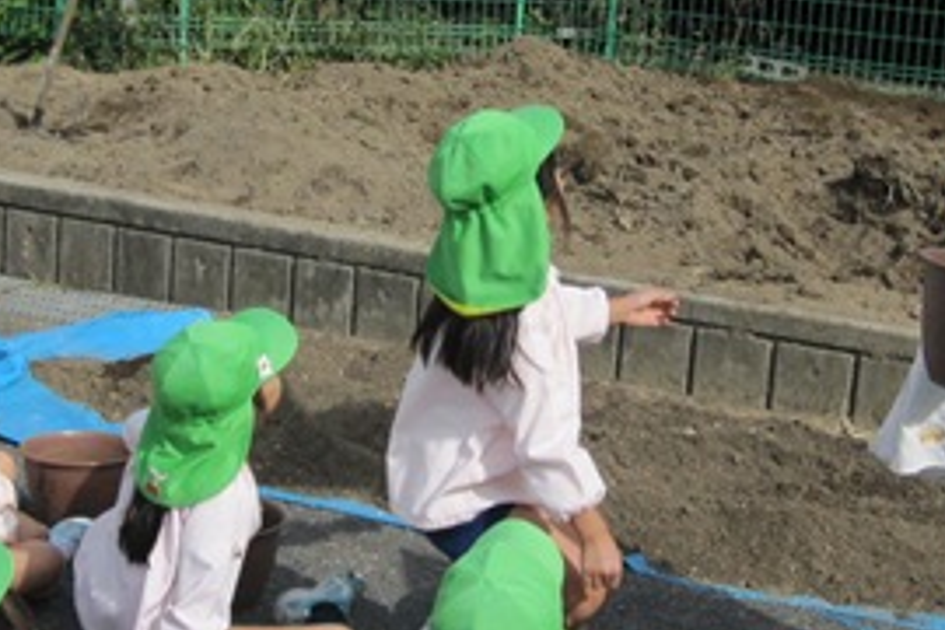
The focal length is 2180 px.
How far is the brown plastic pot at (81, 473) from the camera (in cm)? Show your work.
Edge pixels: (19, 455), (130, 455)
True size ≈ 28.5 cm
Apparent size = 130 - 19 = 111 px
Depth = focal length · true size / apparent size = 2180 · 28.5 / 111 = 559.7 cm
